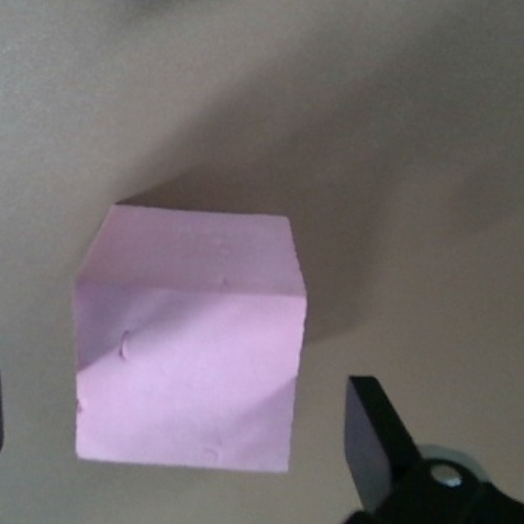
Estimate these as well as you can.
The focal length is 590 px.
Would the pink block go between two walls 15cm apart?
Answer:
yes
